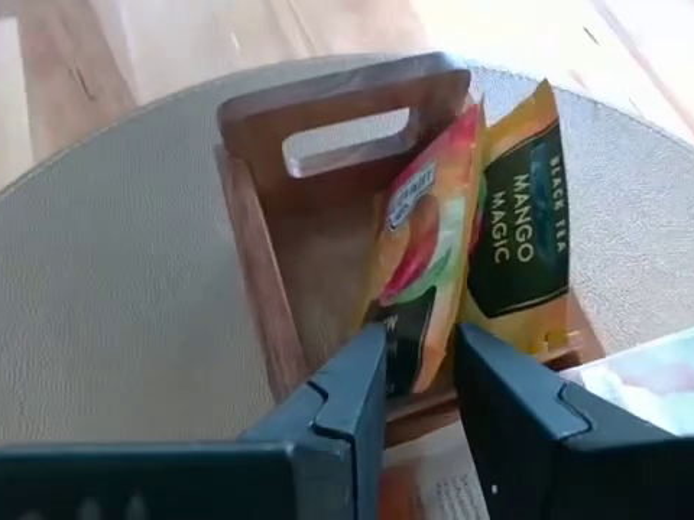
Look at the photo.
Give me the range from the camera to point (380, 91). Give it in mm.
126
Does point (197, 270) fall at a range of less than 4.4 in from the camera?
Nope
